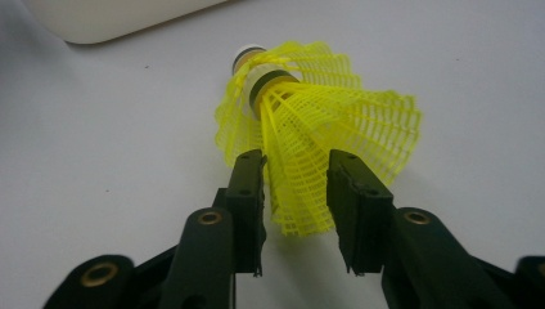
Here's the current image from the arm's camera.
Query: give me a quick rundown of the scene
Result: Two yellow shuttlecocks with netted plastic skirts lie overlapping on a plain white surface. The black gripper's two jaws reach up from the bottom of the frame and are open in front of them. Part of a smooth cream-coloured object with a rounded corner shows at the top left.
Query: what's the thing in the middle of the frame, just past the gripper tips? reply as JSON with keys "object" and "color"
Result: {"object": "shuttlecocks", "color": "yellow"}
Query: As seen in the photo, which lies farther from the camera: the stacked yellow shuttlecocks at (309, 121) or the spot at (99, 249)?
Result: That would be the spot at (99, 249).
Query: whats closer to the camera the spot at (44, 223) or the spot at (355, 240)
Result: The spot at (355, 240) sits closer.
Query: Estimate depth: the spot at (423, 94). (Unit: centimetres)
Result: About 16.8 centimeters.
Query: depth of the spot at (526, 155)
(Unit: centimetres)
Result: The spot at (526, 155) sits about 14.1 centimeters away.
